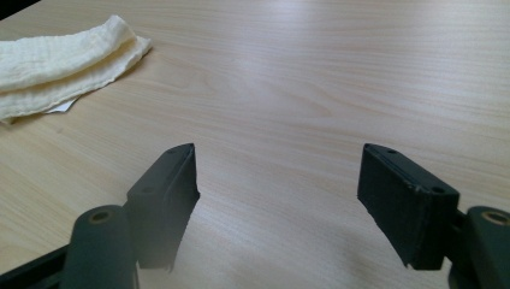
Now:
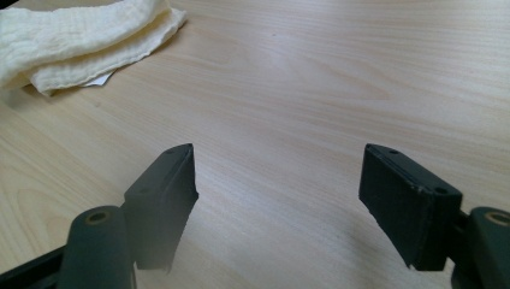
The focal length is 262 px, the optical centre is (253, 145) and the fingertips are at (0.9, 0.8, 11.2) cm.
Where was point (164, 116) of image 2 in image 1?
[126, 140]
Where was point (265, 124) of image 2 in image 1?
[221, 144]
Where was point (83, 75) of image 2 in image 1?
[46, 102]
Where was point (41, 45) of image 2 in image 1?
[2, 73]
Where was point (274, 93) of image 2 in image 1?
[232, 114]
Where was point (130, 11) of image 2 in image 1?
[95, 40]
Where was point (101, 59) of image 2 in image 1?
[65, 86]
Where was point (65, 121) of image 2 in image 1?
[24, 147]
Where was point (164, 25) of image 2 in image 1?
[128, 53]
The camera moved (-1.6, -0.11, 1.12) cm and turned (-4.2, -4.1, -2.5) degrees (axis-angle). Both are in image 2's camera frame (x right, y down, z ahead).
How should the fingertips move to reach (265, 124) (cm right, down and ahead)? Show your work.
Match in image 1: (221, 144)
Lens distortion: small
Without the rotation = (221, 144) rotated by (4.2, 4.1, 2.5) degrees = (240, 124)
Disparity in x = 240 − 265 = -25 px
Pixels from centre = 240 − 253 = -13 px
Depth = (focal length × move right − pixels from centre × move ahead) ÷ disparity = (262 × (-1.6) − (-13) × 1.12) ÷ (-25) = (-419.2 − (-14.56)) ÷ (-25) = -404.64 ÷ (-25) = 16.2 cm
Right of the camera = (x − centre x) × depth ÷ focal length = (265 − 253) × 16.2 ÷ 262 = 0.7 cm
Down from the camera = (y − centre y) × depth ÷ focal length = (124 − 145) × 16.2 ÷ 262 = -1.3 cm
Offset = (right, down, depth) − fingertips = (0.7, -1.3, 16.2) − (0.9, 0.8, 11.2) = (-0.2, -2.1, 5.0) cm
Between the fingers? no
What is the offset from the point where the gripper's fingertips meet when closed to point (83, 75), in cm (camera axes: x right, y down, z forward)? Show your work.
Match in image 1: (46, 102)
Lens distortion: small
Without the rotation = (46, 102) rotated by (4.2, 4.1, 2.5) degrees = (74, 76)
Disparity in x = 74 − 83 = -9 px, too small to triangulate
Depth ≈ 24.2 cm
Right of the camera ≈ -15.9 cm
Down from the camera ≈ -6.5 cm
Offset = (right, down, depth) − fingertips = (-15.9, -6.5, 24.2) − (0.9, 0.8, 11.2) = (-16.8, -7.3, 13.0) cm
Between the fingers? no
